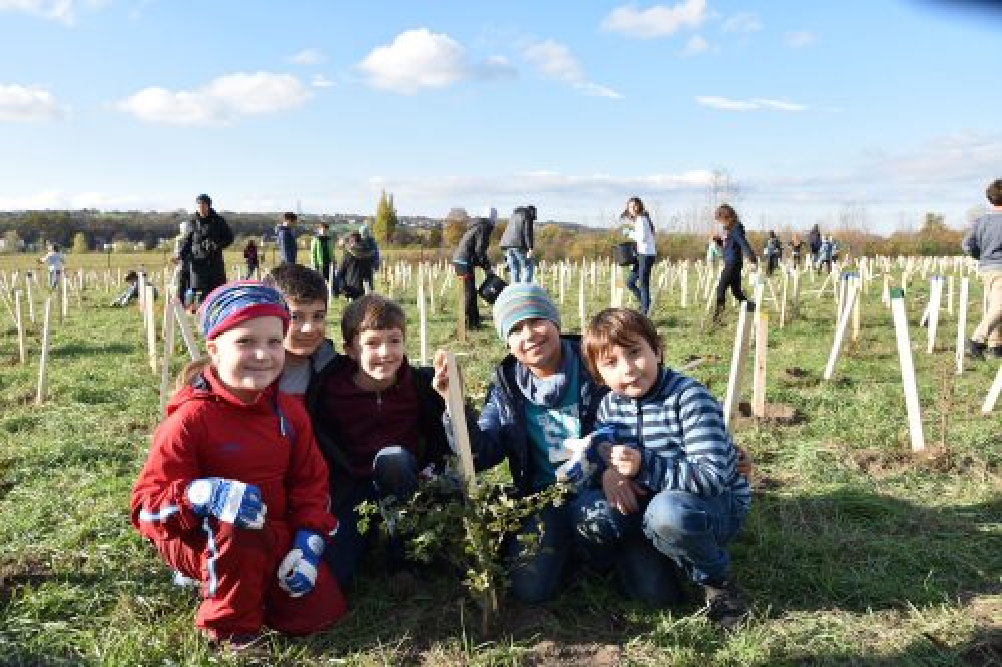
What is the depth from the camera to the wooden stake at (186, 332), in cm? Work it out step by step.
Edge pixels: (173, 296), (197, 358)
Actual span across the view ≈ 39.1 cm
Apparent span = √((197 - 173)² + (358 - 296)²) = 66 px
Focal length ≈ 790 px
Depth = focal length × actual span / apparent span = 790 × 39.1 / 66 = 468.0 cm
